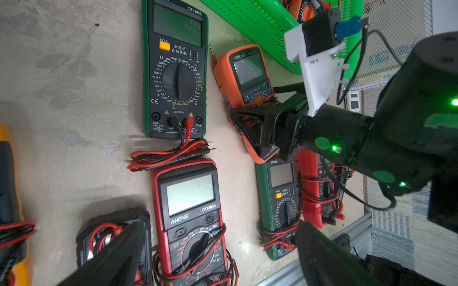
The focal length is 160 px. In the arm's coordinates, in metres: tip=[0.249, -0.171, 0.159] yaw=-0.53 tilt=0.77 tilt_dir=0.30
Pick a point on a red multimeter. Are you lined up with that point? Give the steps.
Red multimeter: at (189, 227)
Going straight down, the gripper lands at: (171, 191)
Offset right in the picture ≈ 0.024 m
Offset up in the picture ≈ -0.044 m
Picture right, in the arm's axes = (cos(yaw), sin(yaw)) = (cos(-0.53), sin(-0.53)) = (0.863, -0.506)
Picture up, in the arm's axes = (-sin(yaw), cos(yaw)) = (0.506, 0.863)
Move = offset right · picture right + offset up · picture up = 0.024 · (0.863, -0.506) + (-0.044) · (0.506, 0.863) = (-0.002, -0.050) m
New position = tip + move = (0.249, -0.171) + (-0.002, -0.050) = (0.247, -0.221) m
Distance to move = √((-0.002)² + (-0.050)²) = 0.050 m
Lined up (within 0.02 m)? 0.050 ≥ 0.02, so no
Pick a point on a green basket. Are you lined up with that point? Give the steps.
Green basket: at (269, 21)
Going straight down, the gripper lands at: (171, 191)
Offset right in the picture ≈ 0.125 m
Offset up in the picture ≈ 0.218 m
Picture right, in the arm's axes = (cos(yaw), sin(yaw)) = (cos(-0.53), sin(-0.53)) = (0.863, -0.506)
Picture up, in the arm's axes = (-sin(yaw), cos(yaw)) = (0.506, 0.863)
Move = offset right · picture right + offset up · picture up = 0.125 · (0.863, -0.506) + 0.218 · (0.506, 0.863) = (0.218, 0.125) m
New position = tip + move = (0.249, -0.171) + (0.218, 0.125) = (0.467, -0.046) m
Distance to move = √(0.218² + 0.125²) = 0.251 m
Lined up (within 0.02 m)? 0.251 ≥ 0.02, so no
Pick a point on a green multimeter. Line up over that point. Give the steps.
Green multimeter: at (175, 24)
Going straight down, the gripper lands at: (171, 191)
Offset right in the picture ≈ 0.002 m
Offset up in the picture ≈ 0.192 m
Picture right, in the arm's axes = (cos(yaw), sin(yaw)) = (cos(-0.53), sin(-0.53)) = (0.863, -0.506)
Picture up, in the arm's axes = (-sin(yaw), cos(yaw)) = (0.506, 0.863)
Move = offset right · picture right + offset up · picture up = 0.002 · (0.863, -0.506) + 0.192 · (0.506, 0.863) = (0.099, 0.165) m
New position = tip + move = (0.249, -0.171) + (0.099, 0.165) = (0.348, -0.006) m
Distance to move = √(0.099² + 0.165²) = 0.192 m
Already lined up (within 0.02 m)? 0.192 ≥ 0.02, so no
